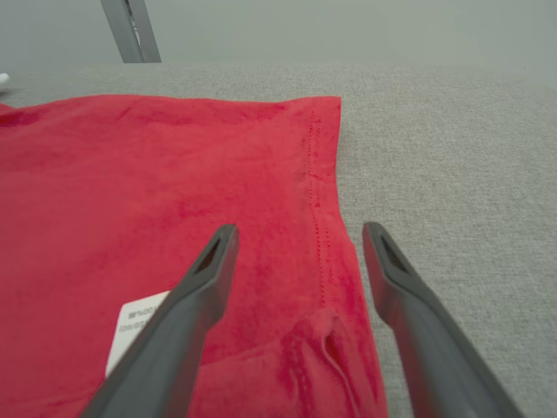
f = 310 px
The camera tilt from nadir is 43 deg.
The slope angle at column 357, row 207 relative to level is 0 deg.
